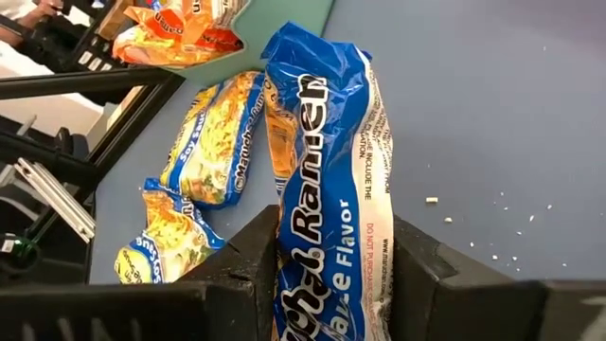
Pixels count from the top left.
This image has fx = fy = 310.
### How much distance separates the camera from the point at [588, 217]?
12.2 cm.

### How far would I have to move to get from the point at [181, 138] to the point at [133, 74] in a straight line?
20.3 cm.

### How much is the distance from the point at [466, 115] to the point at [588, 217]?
7.2 cm.

